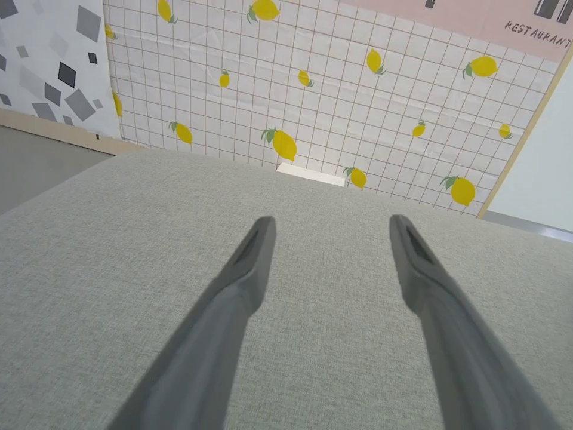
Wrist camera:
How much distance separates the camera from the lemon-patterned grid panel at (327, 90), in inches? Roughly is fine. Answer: 32 in, roughly.
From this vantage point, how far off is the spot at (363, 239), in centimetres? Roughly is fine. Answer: 31 cm.
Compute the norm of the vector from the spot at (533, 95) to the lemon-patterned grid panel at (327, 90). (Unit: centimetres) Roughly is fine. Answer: Just about 55 cm.
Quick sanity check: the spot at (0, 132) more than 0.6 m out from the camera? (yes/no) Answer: yes
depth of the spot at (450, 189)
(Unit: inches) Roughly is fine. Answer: Looks like 34 in.
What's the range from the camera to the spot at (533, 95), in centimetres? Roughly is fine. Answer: It's roughly 67 cm from the lens.
